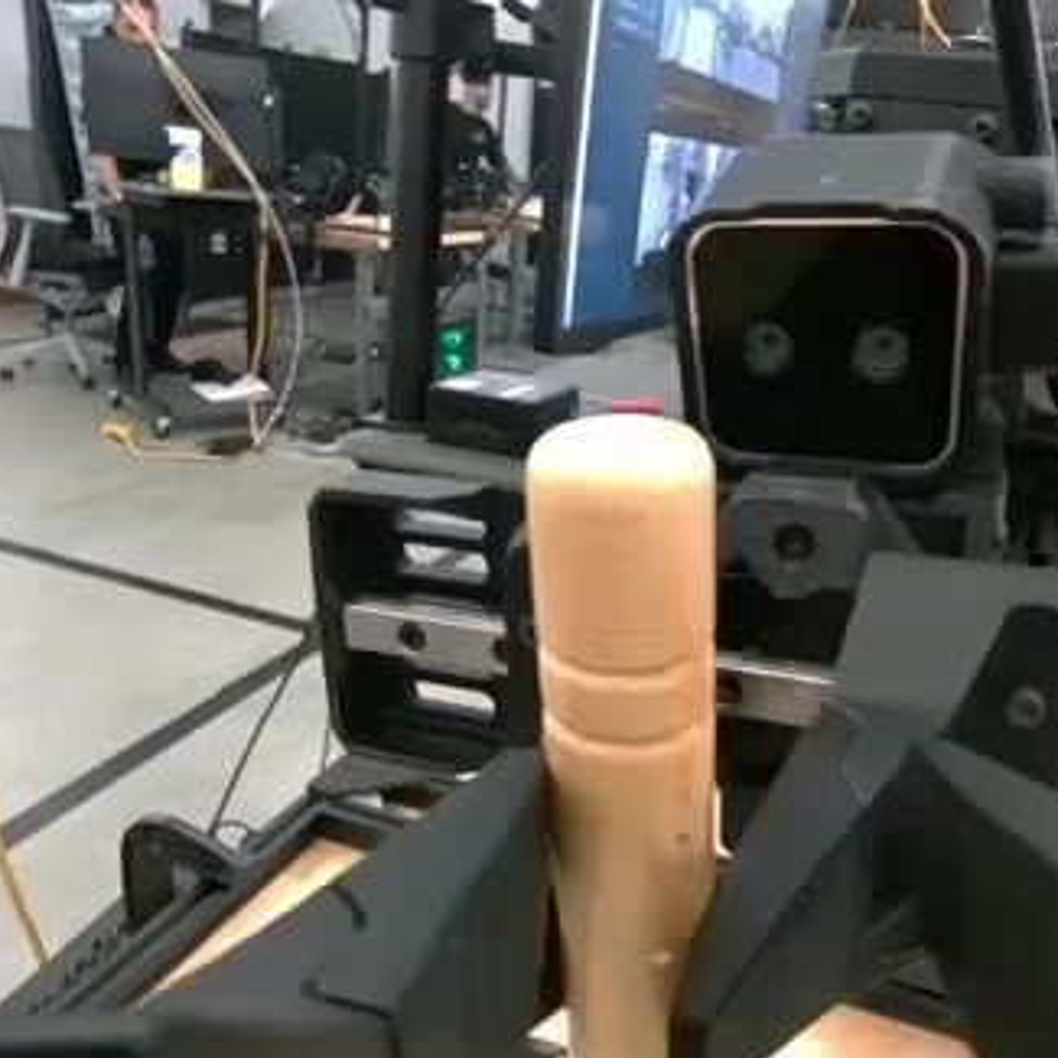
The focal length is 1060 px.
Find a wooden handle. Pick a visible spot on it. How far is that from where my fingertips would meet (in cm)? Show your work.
Where the fingertips would meet: at (718, 780), depth ≈ 11.0 cm
Wooden handle: at (623, 467), depth ≈ 8.7 cm
Ahead = object depth − fingertip depth = 8.7 − 11.0 = -2.3 cm
Right of the fingertips ≈ -1.0 cm
Down from the fingertips ≈ -3.0 cm
Straight-line distance = √(ahead² + right² + down²) = √((-2.3)² + (-1.0)² + (-3.0)²) = 3.9 cm
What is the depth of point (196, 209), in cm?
392.2
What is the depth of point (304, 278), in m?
4.452
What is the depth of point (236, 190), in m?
3.957
